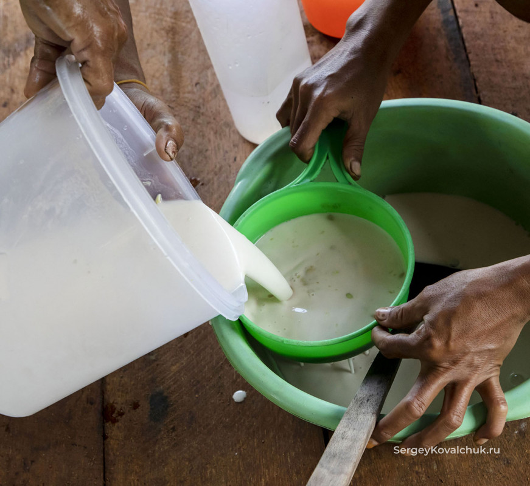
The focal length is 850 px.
Measured along its longest side, the plastic bucket rim at <138, 191> is about 24.0 cm.
Between the yellow bracelet and the plastic bucket rim at <138, 191>, the more distant from the lens is the yellow bracelet.
